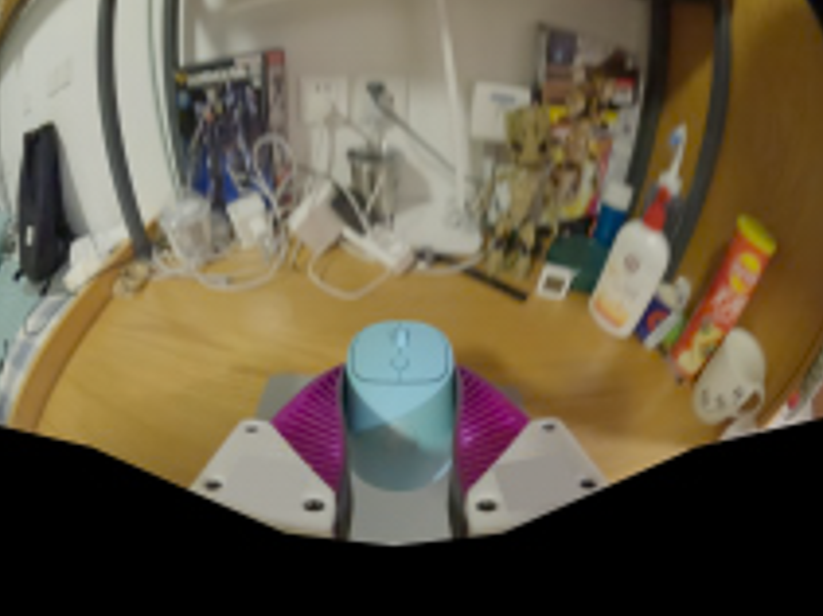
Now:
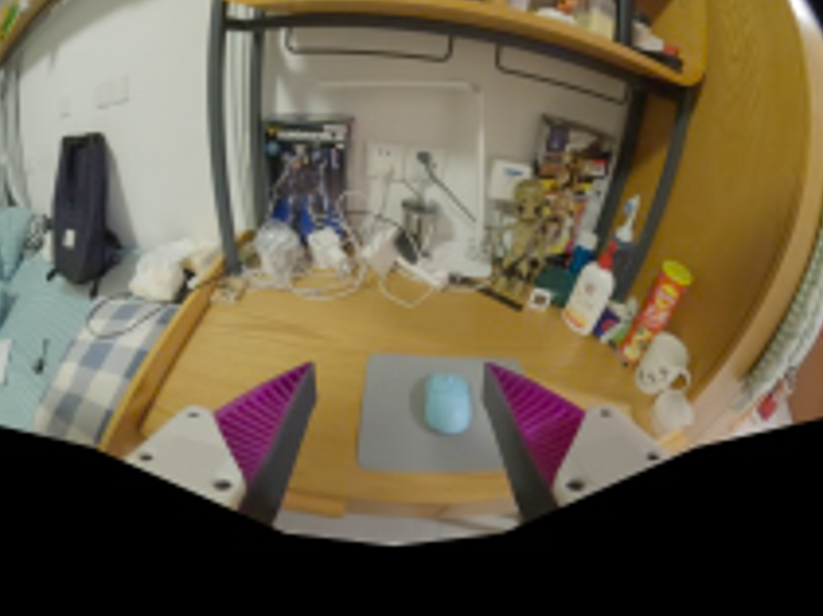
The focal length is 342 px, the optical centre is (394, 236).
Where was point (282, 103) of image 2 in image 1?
[202, 49]
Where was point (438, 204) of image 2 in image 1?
[400, 151]
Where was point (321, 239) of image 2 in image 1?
[241, 209]
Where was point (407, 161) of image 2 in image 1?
[354, 97]
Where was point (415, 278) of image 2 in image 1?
[366, 257]
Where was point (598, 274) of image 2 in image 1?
[645, 241]
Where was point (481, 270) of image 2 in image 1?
[466, 243]
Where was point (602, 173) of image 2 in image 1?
[630, 99]
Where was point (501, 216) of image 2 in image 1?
[493, 166]
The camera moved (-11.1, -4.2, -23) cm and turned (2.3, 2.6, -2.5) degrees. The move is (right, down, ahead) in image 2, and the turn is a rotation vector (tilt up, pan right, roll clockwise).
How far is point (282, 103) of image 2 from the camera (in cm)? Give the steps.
Match in image 1: (202, 49)
Lens distortion: too large to triangulate
Estimated depth ~ 72.2 cm
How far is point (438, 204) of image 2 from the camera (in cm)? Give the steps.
Match in image 1: (400, 151)
Lens distortion: small
Without the rotation = (400, 151) rotated by (-2.3, -2.6, 2.5) degrees = (388, 165)
Disparity in x = 388 - 438 = -50 px
Pixels from centre = 388 - 394 = -6 px
Depth = (focal length * move right - pixels from centre * move ahead) / disparity = (342 * (-11.1) - (-6) * (-23)) / (-50) = (-3796.2 - 138) / (-50) = -3934.2 / (-50) = 78.7 cm
